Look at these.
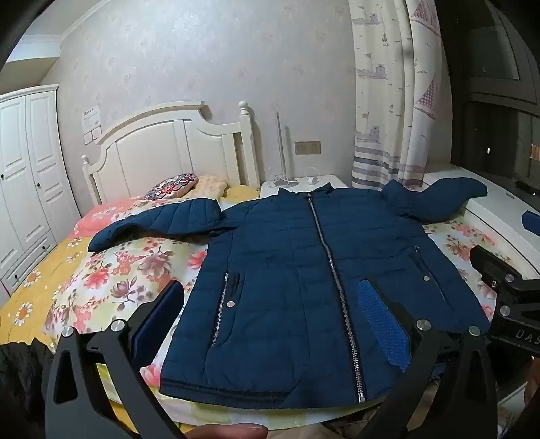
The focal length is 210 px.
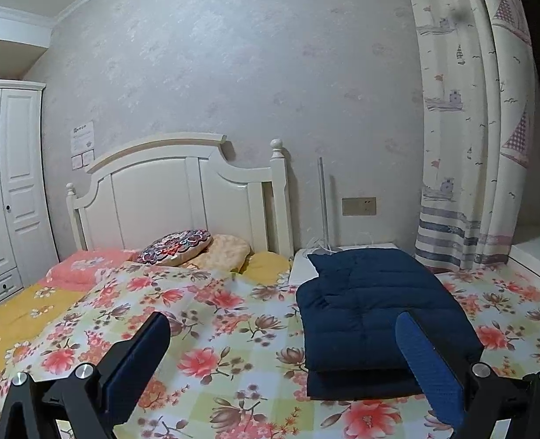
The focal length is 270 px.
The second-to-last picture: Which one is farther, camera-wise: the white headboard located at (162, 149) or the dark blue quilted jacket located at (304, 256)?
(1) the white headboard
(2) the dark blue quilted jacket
1
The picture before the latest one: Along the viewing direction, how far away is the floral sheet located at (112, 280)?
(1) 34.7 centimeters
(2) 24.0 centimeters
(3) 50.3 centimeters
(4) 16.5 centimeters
1
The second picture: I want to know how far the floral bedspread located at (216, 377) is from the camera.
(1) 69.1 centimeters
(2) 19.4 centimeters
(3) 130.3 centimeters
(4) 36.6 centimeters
4
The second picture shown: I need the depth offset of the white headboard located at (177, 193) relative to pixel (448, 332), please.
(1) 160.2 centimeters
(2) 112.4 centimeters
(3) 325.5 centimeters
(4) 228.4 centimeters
2
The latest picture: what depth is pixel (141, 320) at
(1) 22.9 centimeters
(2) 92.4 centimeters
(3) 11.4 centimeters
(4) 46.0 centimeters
4
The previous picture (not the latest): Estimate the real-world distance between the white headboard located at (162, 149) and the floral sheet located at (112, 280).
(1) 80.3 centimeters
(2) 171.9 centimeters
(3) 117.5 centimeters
3
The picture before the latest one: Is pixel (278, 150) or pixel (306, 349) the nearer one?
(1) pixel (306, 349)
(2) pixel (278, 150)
1
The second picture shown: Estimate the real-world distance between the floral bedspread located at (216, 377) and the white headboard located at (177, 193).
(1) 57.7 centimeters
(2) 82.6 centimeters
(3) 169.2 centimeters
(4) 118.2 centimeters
4
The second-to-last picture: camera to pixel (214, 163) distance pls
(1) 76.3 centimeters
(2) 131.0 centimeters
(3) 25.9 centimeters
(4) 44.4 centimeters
2
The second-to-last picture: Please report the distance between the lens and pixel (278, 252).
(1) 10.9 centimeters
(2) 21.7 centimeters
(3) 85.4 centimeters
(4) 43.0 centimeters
4
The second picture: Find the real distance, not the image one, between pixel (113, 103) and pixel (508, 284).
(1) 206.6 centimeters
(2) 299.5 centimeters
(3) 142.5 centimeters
1
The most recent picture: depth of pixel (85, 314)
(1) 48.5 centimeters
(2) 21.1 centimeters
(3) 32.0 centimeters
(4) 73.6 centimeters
1
